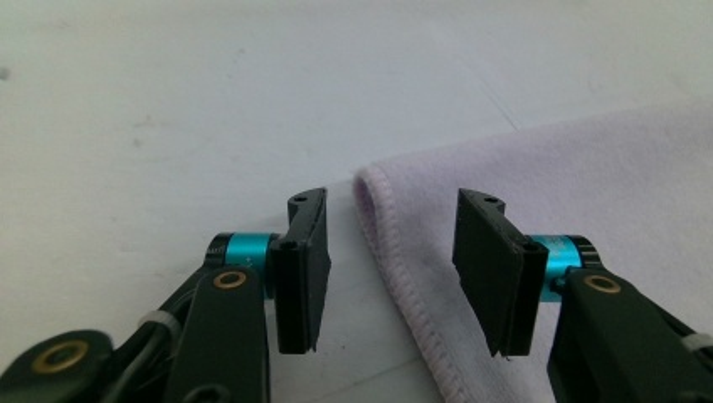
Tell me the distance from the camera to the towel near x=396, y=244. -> 96 millimetres.
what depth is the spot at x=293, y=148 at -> 134 millimetres.
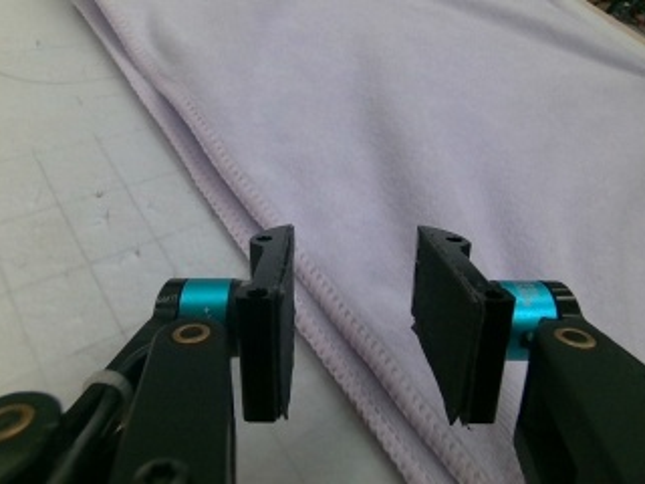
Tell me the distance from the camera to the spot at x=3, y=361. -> 101 millimetres.
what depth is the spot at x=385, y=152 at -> 186 millimetres.
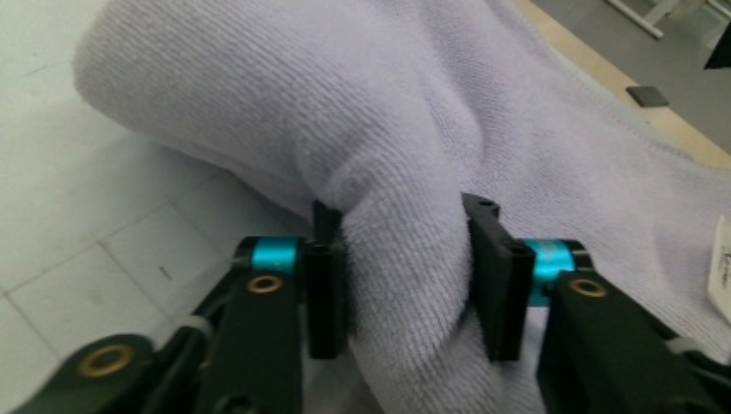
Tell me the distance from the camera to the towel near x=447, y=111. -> 130 millimetres.
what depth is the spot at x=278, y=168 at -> 80 millimetres.
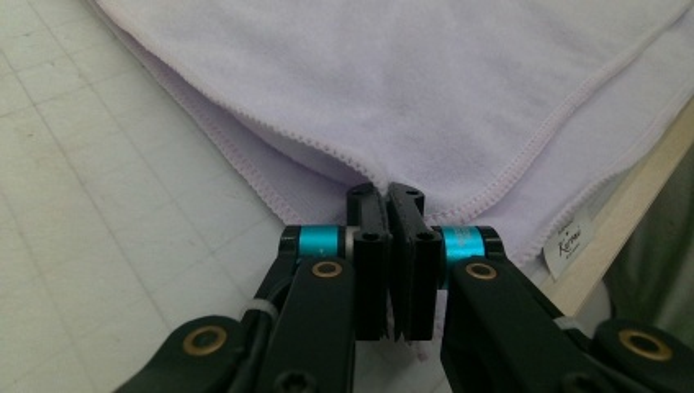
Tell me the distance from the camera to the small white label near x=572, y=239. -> 128 millimetres.
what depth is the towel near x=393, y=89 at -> 154 millimetres.
